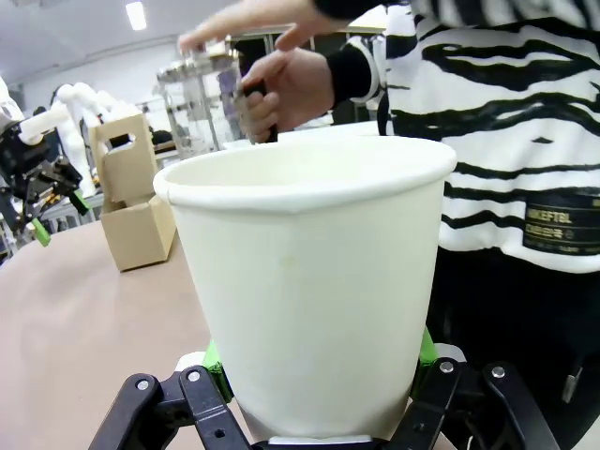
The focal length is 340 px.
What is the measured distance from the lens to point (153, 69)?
205.39 inches

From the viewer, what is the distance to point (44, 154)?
380 millimetres

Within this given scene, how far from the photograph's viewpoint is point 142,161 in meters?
0.509

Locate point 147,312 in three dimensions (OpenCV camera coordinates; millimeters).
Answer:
(-179, 92, 366)

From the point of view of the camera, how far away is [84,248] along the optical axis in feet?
1.955

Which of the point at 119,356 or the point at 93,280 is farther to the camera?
the point at 93,280

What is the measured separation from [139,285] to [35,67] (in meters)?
6.091

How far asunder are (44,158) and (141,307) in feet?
0.870

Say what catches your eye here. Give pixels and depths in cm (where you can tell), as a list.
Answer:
- lidless white paper cup [314,272]
- clear jug [199,94]
- brown cardboard carrier [132,192]: 52.8 cm

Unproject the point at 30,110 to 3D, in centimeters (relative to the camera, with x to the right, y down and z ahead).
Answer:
(-491.1, -226.5, 450.2)

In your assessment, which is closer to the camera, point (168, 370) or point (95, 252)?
point (168, 370)

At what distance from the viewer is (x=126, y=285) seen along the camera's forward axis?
435 mm

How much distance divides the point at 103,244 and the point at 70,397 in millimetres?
432

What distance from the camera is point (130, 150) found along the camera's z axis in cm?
49.2

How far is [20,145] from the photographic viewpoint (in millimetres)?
334

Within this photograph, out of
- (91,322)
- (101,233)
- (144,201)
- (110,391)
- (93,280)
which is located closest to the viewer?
(110,391)

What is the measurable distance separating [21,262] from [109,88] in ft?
19.319

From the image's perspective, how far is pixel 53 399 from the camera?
231 millimetres
